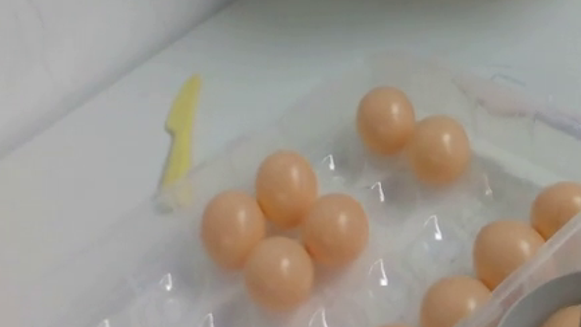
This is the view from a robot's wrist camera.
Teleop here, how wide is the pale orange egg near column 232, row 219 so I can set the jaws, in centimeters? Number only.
4.0
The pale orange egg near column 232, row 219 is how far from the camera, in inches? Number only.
20.2
